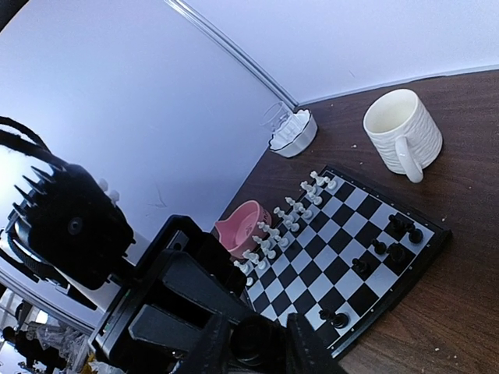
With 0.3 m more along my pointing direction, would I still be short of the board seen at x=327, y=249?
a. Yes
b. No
b
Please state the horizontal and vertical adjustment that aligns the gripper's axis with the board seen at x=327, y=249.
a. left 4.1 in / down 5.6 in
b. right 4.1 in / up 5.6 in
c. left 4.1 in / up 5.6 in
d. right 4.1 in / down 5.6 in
d
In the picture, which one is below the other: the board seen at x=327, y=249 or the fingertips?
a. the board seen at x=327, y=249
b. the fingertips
b
